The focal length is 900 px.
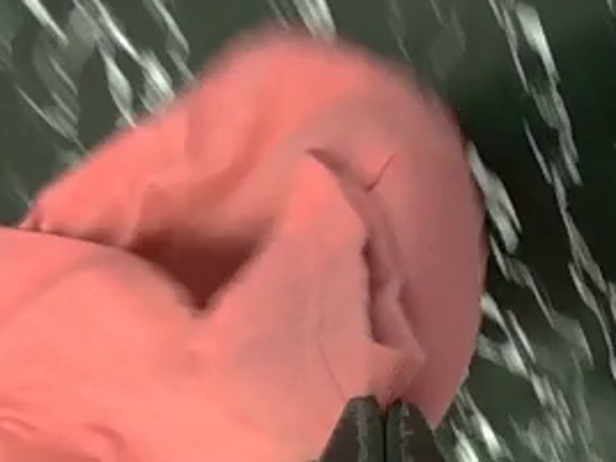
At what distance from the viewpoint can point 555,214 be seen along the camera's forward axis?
1.479ft

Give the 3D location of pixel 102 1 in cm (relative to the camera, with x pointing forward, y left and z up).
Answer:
(57.8, 12.5, 14.0)

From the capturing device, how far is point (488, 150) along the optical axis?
46.8cm

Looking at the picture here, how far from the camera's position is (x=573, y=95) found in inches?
17.79

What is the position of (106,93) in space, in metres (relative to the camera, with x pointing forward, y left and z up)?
(0.572, 0.121, 0.083)

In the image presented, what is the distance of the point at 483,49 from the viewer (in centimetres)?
47.4

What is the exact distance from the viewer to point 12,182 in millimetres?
598

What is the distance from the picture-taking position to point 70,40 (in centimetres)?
58.7

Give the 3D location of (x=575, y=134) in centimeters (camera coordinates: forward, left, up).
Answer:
(45.0, -13.6, 4.9)

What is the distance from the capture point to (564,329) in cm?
44.4

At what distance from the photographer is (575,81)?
452 mm

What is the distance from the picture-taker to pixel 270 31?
528 mm
